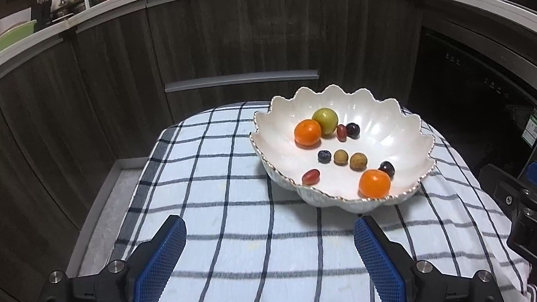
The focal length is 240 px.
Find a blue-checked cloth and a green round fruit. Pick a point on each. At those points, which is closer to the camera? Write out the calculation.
Blue-checked cloth: pixel (233, 278), depth ≈ 23.6 cm
Green round fruit: pixel (325, 120), depth ≈ 39.4 cm
Comparison: 23.6 < 39.4
Closer: blue-checked cloth
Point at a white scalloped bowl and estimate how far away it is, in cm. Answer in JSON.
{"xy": [397, 137], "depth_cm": 37.2}
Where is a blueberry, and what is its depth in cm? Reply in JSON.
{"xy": [324, 156], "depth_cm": 36.0}
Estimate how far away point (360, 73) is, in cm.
83.6
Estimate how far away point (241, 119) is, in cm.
48.5
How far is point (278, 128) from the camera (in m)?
0.41
